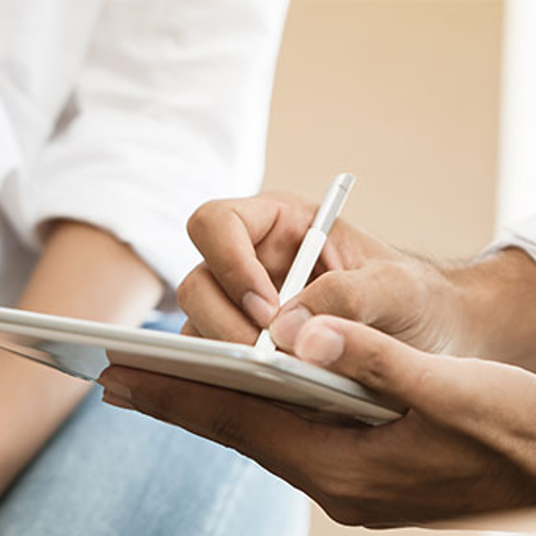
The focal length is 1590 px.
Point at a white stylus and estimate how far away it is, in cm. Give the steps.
Location: (312, 247)
Edges: (261, 351), (348, 173)
Apparent size = √((348 - 261)² + (351 - 173)²) = 198 px
True size ≈ 10.0 cm
Distance = focal length × true size / apparent size = 1590 × 10.0 / 198 = 80.3 cm
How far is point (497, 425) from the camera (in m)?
0.703
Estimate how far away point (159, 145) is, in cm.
106.1
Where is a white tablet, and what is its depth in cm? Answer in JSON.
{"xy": [148, 356], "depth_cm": 64.2}
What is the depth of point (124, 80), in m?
1.091
